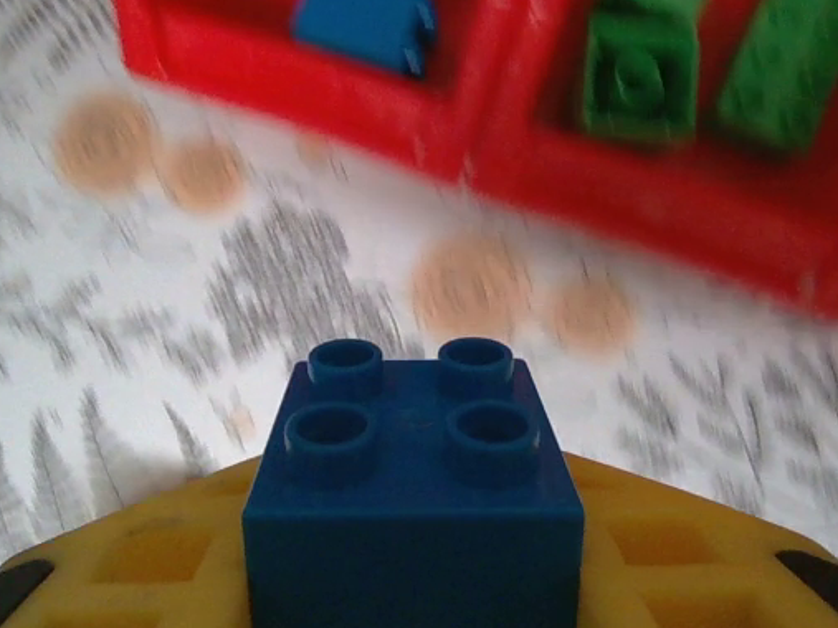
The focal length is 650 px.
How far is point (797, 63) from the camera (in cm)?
20.7
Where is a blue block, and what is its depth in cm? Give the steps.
Location: (415, 504)
Edge pixels: (252, 487), (574, 487)
Apparent span = 574 − 252 = 322 px
Real span ≈ 3.4 cm
Distance = focal length × real span / apparent span = 650 × 3.4 / 322 = 6.9 cm
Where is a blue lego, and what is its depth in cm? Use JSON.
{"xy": [367, 12], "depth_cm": 20.7}
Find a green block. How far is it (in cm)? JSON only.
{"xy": [789, 61], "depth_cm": 20.7}
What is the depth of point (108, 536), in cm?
7.3
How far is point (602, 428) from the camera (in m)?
0.217
